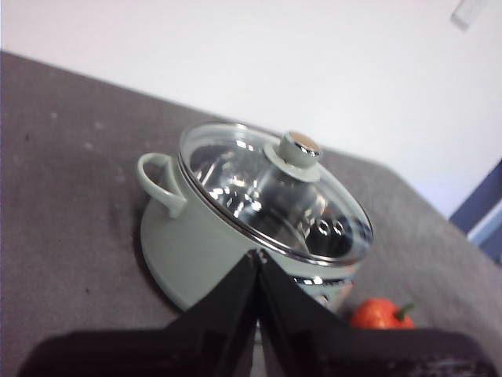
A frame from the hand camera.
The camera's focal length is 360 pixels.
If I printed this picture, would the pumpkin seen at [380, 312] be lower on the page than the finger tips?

yes

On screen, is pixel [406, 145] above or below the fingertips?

above

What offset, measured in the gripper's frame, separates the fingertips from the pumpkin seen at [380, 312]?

15.5 centimetres to the right, 23.0 centimetres down, 25.0 centimetres forward

